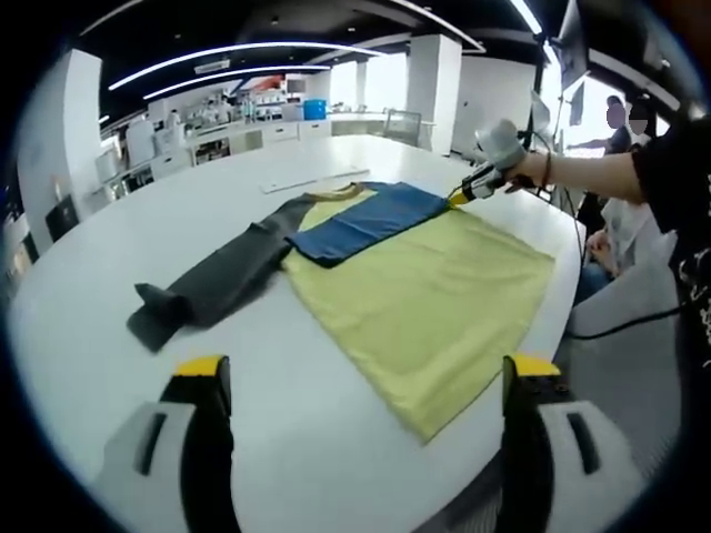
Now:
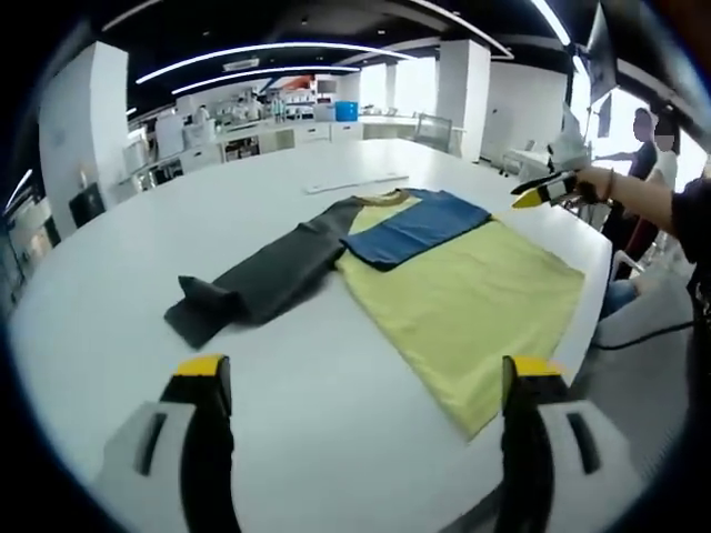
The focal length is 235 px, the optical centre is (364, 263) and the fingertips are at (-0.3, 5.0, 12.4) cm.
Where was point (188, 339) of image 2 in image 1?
[147, 345]
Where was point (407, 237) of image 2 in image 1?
[356, 230]
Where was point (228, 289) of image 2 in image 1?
[177, 293]
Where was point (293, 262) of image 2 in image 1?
[241, 263]
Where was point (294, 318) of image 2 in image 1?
[241, 319]
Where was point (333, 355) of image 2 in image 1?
[276, 357]
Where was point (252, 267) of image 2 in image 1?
[203, 270]
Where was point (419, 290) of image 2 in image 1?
[367, 285]
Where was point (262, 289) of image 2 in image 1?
[209, 292]
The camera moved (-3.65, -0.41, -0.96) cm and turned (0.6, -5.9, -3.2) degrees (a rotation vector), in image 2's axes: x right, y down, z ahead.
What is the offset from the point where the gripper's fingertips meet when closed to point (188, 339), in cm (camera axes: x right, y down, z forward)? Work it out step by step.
Match in image 1: (147, 345)
Lens distortion: too large to triangulate
Estimated depth ≈ 20.3 cm
Right of the camera ≈ -20.3 cm
Down from the camera ≈ 8.7 cm
Offset = (right, down, depth) − fingertips = (-20.3, 8.7, 20.3) − (-0.3, 5.0, 12.4) = (-20.0, 3.7, 7.9) cm
If I closed now, would that point be between the fingertips? no
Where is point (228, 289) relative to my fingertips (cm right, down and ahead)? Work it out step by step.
Match in image 1: (177, 293)
Lens distortion: too large to triangulate
Estimated depth ≈ 25.1 cm
Right of the camera ≈ -16.6 cm
Down from the camera ≈ 3.1 cm
Offset = (right, down, depth) − fingertips = (-16.6, 3.1, 25.1) − (-0.3, 5.0, 12.4) = (-16.3, -1.9, 12.7) cm
If I closed now, would that point be between the fingertips? no
